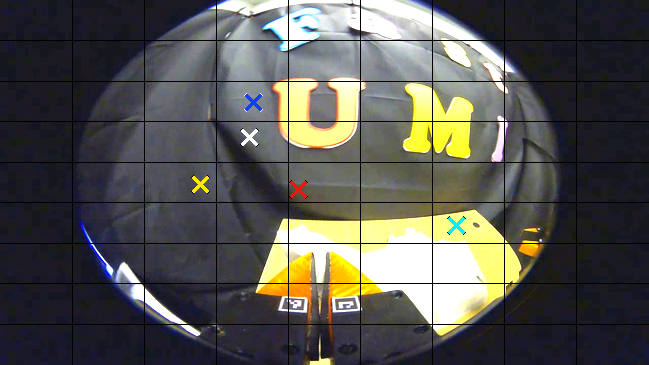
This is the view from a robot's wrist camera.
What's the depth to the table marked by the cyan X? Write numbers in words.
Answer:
Five hundred eighty-four millimetres.
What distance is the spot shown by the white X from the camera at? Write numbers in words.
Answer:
Five hundred thirty-two millimetres.
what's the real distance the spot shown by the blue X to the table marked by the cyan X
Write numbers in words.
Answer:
One thousand ninety millimetres.
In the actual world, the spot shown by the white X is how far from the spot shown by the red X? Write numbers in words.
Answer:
Two hundred ninety-seven millimetres.
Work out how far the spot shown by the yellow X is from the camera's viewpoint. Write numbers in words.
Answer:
Four hundred seventy millimetres.
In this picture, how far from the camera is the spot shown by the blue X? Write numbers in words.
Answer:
Four hundred eighty-one millimetres.
